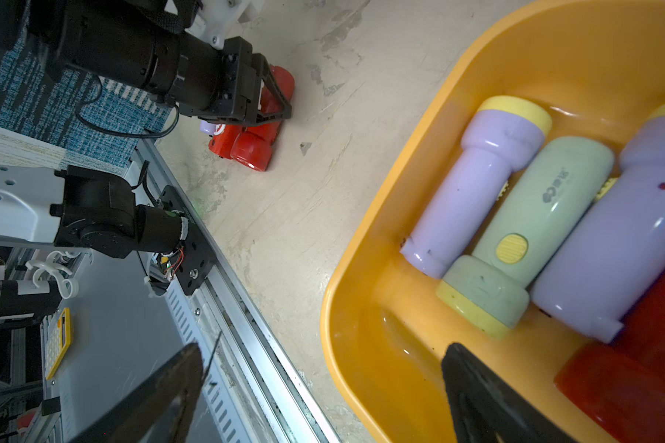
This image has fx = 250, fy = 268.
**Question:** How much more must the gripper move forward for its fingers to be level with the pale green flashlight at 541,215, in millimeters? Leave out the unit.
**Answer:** 71

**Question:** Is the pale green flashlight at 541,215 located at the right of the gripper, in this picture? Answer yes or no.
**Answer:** Yes

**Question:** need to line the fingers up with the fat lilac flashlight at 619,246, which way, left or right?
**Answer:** right

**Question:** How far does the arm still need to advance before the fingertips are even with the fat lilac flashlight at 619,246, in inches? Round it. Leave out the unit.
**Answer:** 2

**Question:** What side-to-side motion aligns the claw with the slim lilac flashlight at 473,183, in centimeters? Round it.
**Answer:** 10 to the right

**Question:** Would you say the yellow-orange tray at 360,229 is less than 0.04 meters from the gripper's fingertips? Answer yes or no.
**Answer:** No

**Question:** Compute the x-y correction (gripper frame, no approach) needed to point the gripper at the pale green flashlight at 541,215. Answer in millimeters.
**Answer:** 127 to the right and 25 up

